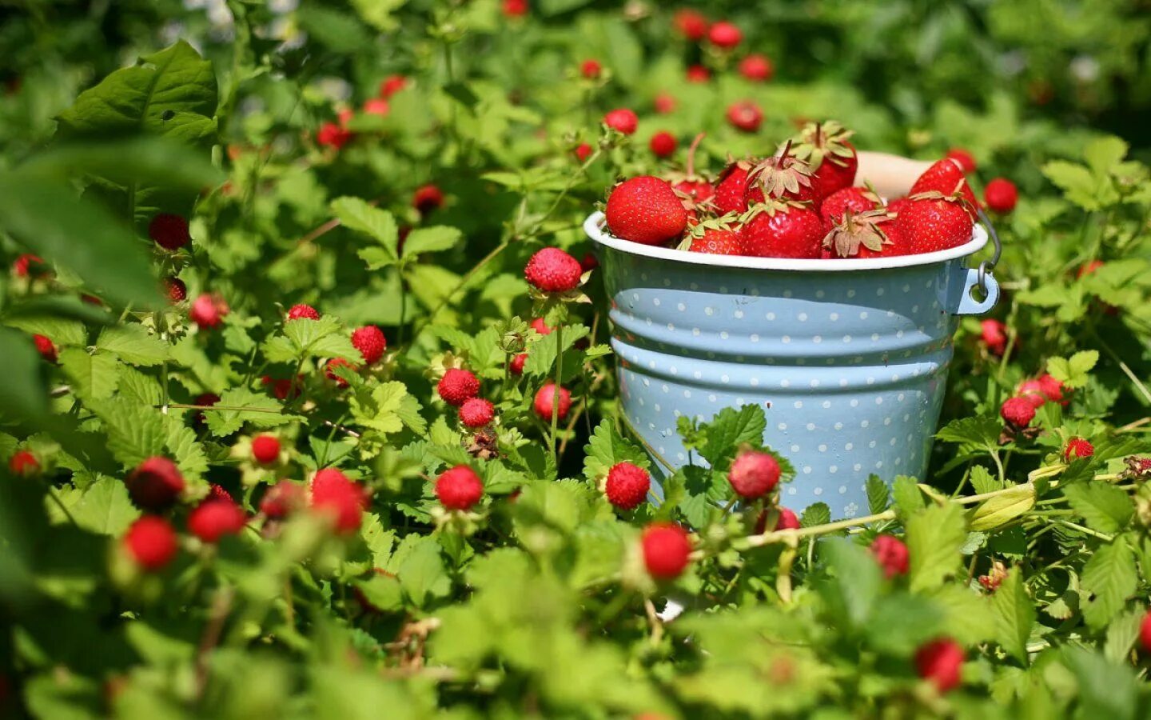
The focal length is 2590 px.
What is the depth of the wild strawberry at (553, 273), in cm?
88.3
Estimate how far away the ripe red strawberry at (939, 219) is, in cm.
89.6
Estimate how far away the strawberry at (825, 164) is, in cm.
94.0
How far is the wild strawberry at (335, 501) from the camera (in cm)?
78.2
